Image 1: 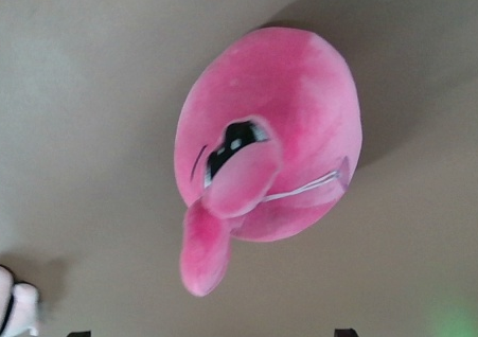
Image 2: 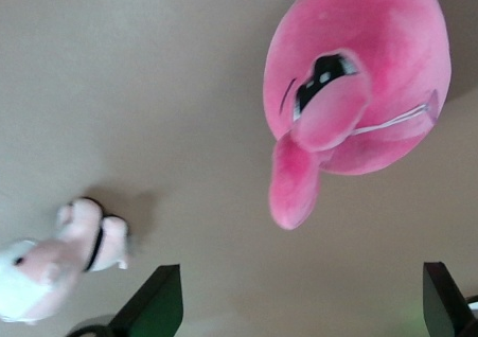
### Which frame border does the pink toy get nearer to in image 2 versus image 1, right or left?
right

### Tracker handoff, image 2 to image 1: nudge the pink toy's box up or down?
down

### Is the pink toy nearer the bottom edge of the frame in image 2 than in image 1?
no

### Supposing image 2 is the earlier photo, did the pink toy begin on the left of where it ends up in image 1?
no

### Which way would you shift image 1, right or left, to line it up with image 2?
right

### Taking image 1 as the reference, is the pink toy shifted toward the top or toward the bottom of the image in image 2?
toward the top

